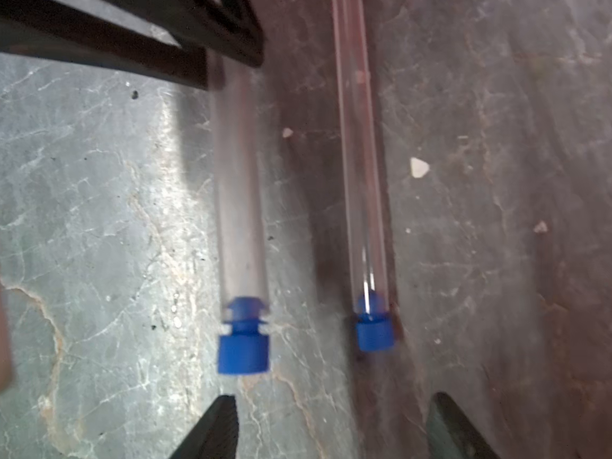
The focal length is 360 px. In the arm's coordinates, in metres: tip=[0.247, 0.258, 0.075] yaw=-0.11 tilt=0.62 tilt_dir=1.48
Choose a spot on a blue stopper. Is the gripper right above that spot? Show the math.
Blue stopper: pixel (242, 345)
Where the gripper would land: (331, 366)
Offset right in the picture: about -0.026 m
Offset up in the picture: about 0.017 m
Picture right, in the arm's axes = (cos(yaw), sin(yaw)) = (cos(-0.11), sin(-0.11)) = (0.994, -0.110)
Picture up, in the arm's axes = (-sin(yaw), cos(yaw)) = (0.110, 0.994)
Move = offset right * picture right + offset up * picture up = -0.026 * (0.994, -0.110) + 0.017 * (0.110, 0.994) = (-0.024, 0.020) m
Target = tip + move = (0.247, 0.258) + (-0.024, 0.020) = (0.223, 0.278) m
Length of the move = sqrt((-0.024)^2 + 0.020^2) = 0.031 m
Lined up (within 0.02 m)? 0.031 >= 0.02, so no
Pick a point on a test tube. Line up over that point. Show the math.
Test tube: pixel (362, 193)
Where the gripper would land: (331, 366)
Offset right in the picture: about 0.014 m
Offset up in the picture: about 0.073 m
Picture right, in the arm's axes = (cos(yaw), sin(yaw)) = (cos(-0.11), sin(-0.11)) = (0.994, -0.110)
Picture up, in the arm's axes = (-sin(yaw), cos(yaw)) = (0.110, 0.994)
Move = offset right * picture right + offset up * picture up = 0.014 * (0.994, -0.110) + 0.073 * (0.110, 0.994) = (0.022, 0.071) m
Target = tip + move = (0.247, 0.258) + (0.022, 0.071) = (0.269, 0.329) m
Length of the move = sqrt(0.022^2 + 0.071^2) = 0.074 m
Lined up before moving (within 0.02 m)? 0.074 >= 0.02, so no
